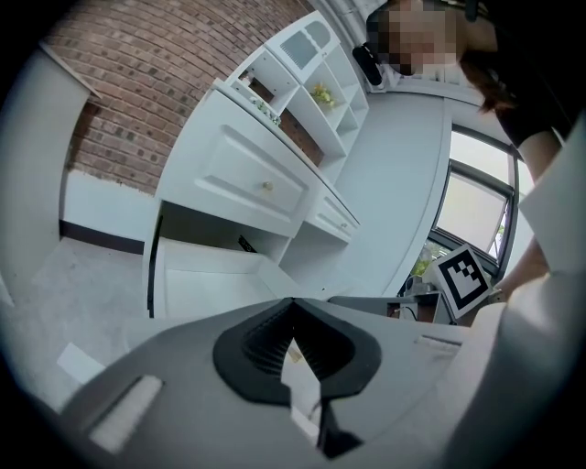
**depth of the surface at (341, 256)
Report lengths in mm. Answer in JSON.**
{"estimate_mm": 970}

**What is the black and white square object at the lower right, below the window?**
It is a printed marker with a blocky black and white pattern.

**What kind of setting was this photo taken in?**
It was taken indoors, in a room with white furniture, a brick-patterned wall and a window.

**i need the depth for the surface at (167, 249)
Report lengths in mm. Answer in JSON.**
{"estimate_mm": 251}

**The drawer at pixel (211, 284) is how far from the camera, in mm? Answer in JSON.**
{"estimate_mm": 319}

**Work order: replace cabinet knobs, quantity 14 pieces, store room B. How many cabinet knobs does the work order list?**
The work order lists 14 pieces.

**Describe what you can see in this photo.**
A fisheye view looks past a grey and black gripper towards white furniture with shelves and an open drawer. A brick-patterned wall is behind it on the left, and a window is on the right. A person with a blurred face leans in from the upper right, near a black and white square marker.

